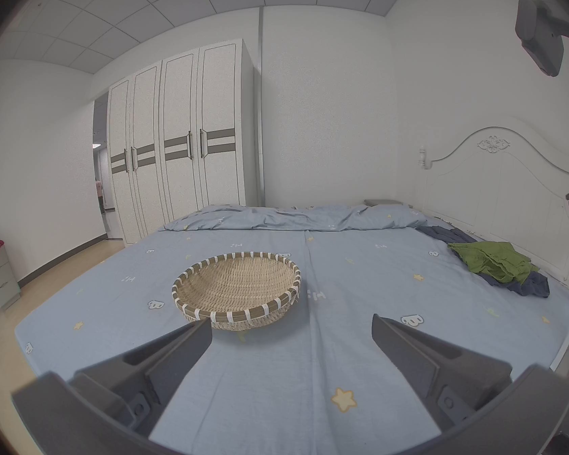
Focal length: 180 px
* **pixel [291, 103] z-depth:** 5 feet
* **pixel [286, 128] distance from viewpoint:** 6 feet
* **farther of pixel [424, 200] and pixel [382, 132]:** Pixel [382, 132]
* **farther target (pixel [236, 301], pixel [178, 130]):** Pixel [178, 130]
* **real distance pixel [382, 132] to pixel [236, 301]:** 7 feet
